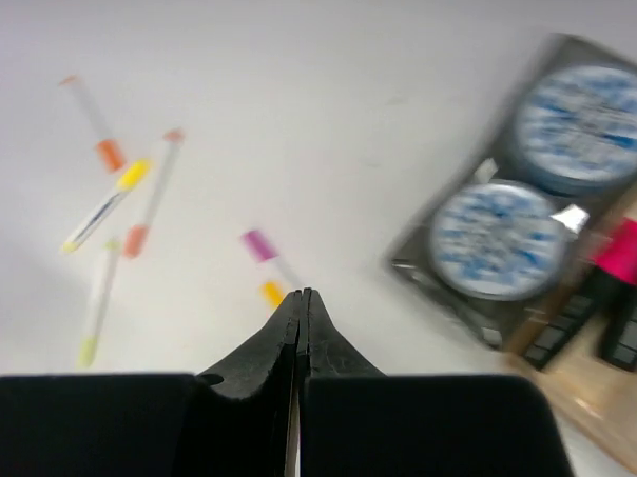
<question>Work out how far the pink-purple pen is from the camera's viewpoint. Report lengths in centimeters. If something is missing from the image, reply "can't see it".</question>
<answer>34 cm</answer>
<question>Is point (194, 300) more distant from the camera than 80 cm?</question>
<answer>No</answer>
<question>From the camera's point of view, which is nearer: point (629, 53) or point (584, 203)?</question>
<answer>Point (584, 203)</answer>
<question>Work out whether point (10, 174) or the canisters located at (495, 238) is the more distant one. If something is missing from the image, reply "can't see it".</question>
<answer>Point (10, 174)</answer>
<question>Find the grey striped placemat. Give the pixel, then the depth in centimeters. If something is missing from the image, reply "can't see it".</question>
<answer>can't see it</answer>
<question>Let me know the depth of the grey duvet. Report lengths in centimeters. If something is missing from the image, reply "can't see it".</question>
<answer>can't see it</answer>
